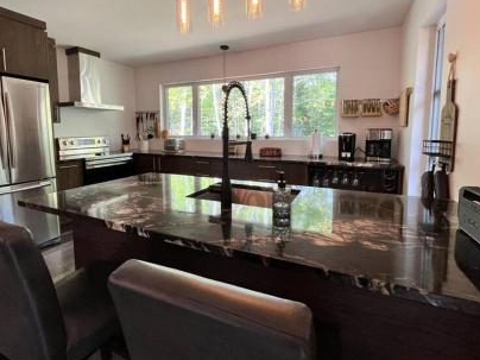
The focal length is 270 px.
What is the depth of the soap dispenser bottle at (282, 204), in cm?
106.0
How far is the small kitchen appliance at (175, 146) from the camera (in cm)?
458.6
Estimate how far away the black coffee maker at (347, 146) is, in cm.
328.3
